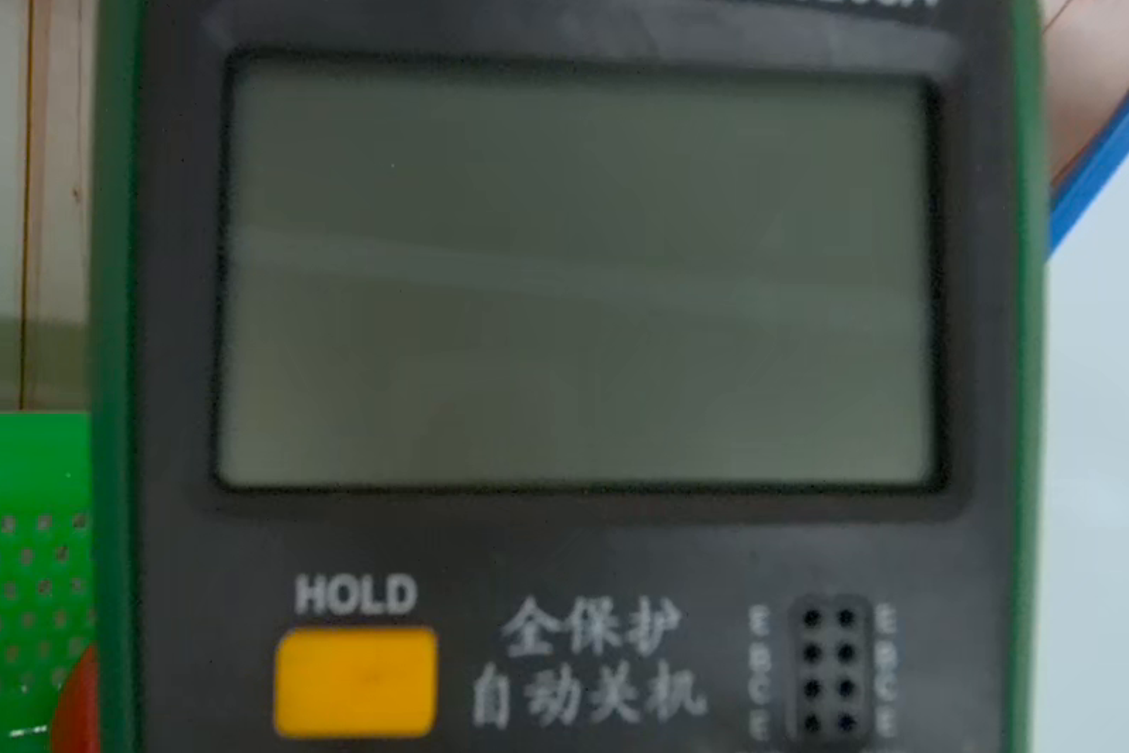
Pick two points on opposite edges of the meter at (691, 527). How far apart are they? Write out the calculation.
Actual size ≈ 6.9 cm
Endpoints: (99, 527), (1029, 527)
Apparent size = 1029 − 99 = 930 px
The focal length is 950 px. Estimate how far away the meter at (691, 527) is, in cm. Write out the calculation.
Distance = focal length × actual size / apparent size = 950 × 6.9 / 930 = 7.0 cm
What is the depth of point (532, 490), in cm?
6.9
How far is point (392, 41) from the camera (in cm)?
6.8
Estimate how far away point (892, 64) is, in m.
0.07
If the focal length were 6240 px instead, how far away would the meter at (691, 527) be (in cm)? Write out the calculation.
Distance = focal length × actual size / apparent size = 6240 × 6.9 / 930 = 46.3 cm
